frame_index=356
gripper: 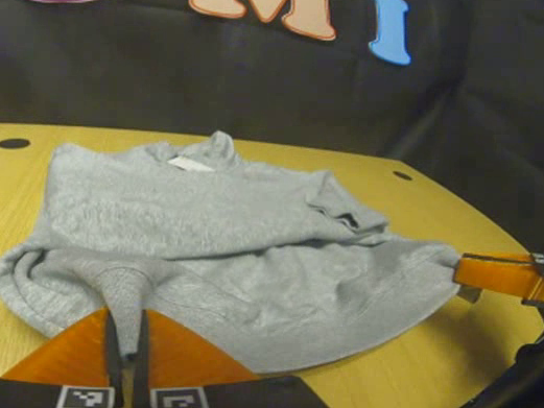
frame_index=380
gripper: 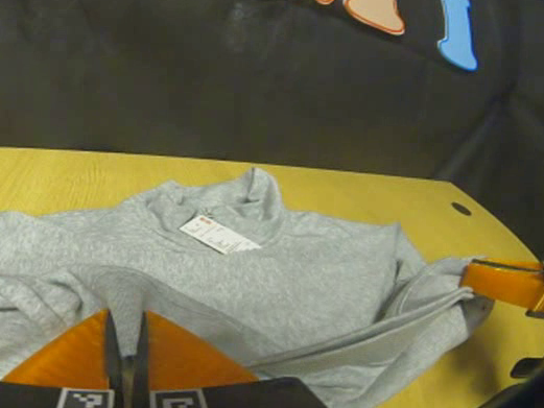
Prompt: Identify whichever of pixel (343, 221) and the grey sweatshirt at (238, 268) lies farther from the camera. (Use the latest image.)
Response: Pixel (343, 221) is farther.

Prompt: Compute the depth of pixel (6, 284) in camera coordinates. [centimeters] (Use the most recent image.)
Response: Roughly 14.6 centimetres.

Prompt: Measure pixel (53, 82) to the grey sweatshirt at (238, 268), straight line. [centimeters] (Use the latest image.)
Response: It comes to 32.4 centimetres.

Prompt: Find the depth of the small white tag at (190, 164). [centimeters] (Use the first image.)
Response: Its depth is about 47.1 centimetres.

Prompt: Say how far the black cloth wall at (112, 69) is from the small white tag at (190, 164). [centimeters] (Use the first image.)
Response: That's roughly 27.3 centimetres.

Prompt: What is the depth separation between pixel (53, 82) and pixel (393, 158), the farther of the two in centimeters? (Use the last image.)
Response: That's about 32.5 centimetres.

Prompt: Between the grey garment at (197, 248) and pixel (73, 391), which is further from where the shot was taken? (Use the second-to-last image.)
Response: It's the grey garment at (197, 248).

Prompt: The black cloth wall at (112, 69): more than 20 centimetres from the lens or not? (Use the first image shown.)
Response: yes

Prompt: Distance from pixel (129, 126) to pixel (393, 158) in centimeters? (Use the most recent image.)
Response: Best guess: 49.4 centimetres.

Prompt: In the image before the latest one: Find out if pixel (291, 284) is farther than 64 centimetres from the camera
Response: no

